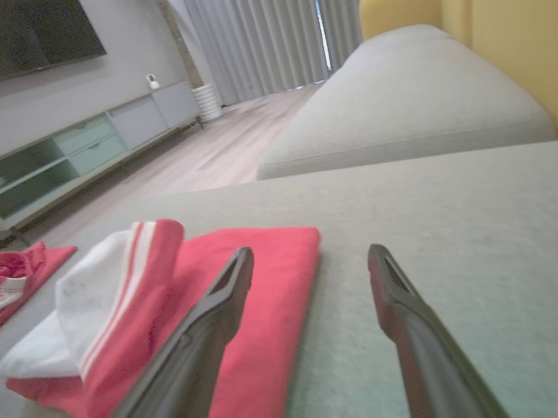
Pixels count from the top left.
Any idea how far the spot at (415, 388) is from the dark screen at (10, 40)? Reply in plain English. 286.4 cm
Any idea how far the spot at (65, 47) is from the spot at (458, 129)? Reply in plain English. 284.9 cm
Any idea how far the spot at (362, 89) is from the spot at (139, 124)? Reply in plain English. 228.8 cm
Any idea how far the spot at (226, 392) is from the spot at (158, 244)? Reply in plain English. 9.9 cm
The dark screen at (10, 40): less than 99 cm from camera? no
Depth estimate for the spot at (158, 244), please. Reply in plain English. Around 18.5 cm.
Is the spot at (458, 129) nearer the camera than the spot at (362, 89) is? yes
Would you say the spot at (415, 388) or the spot at (226, 392) is farther from the camera? Reply in plain English. The spot at (226, 392), by depth.
